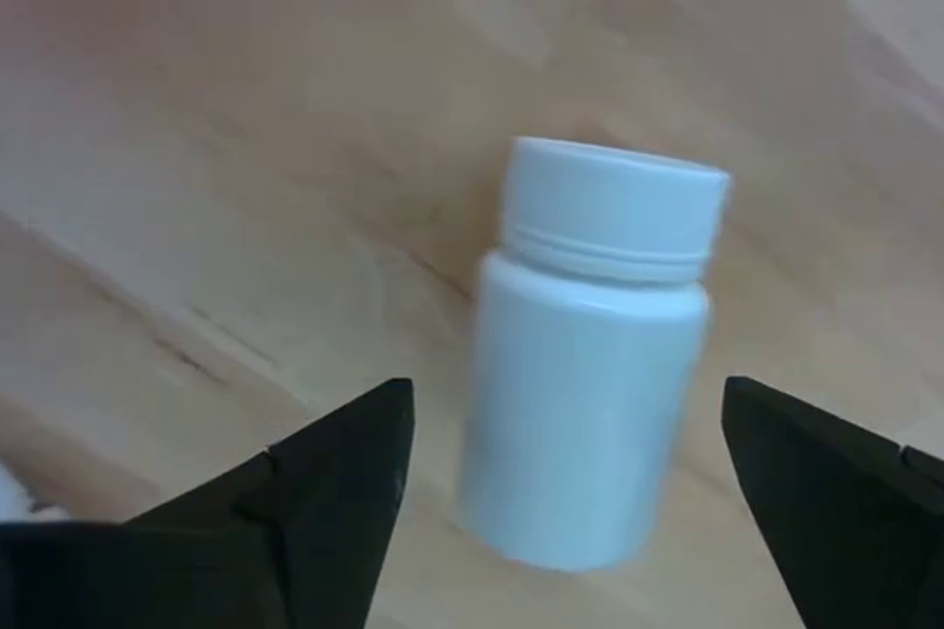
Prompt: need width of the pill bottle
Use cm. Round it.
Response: 4 cm

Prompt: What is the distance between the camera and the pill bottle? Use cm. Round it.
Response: 9 cm

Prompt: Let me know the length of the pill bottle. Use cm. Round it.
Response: 7 cm

